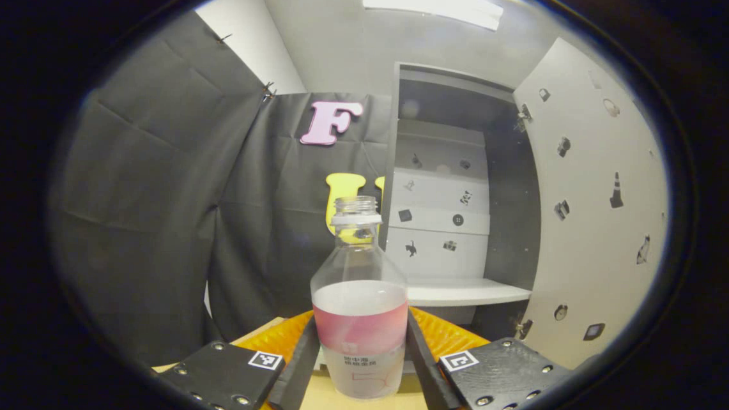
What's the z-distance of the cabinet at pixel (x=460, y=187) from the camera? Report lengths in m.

0.677 metres

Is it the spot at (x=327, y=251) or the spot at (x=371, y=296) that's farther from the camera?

the spot at (x=327, y=251)

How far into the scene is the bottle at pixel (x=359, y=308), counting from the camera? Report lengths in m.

0.092 metres

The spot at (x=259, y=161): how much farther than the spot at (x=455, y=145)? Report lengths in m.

0.162 metres

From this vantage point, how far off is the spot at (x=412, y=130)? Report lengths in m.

0.757 metres

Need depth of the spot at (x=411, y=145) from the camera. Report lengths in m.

0.739 metres

